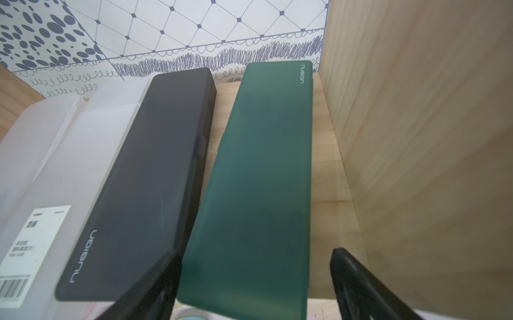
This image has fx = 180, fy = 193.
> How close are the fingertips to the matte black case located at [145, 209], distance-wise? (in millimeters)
79 mm.
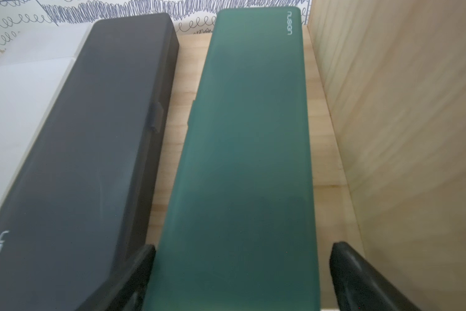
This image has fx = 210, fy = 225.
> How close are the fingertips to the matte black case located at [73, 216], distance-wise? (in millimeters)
82 mm.
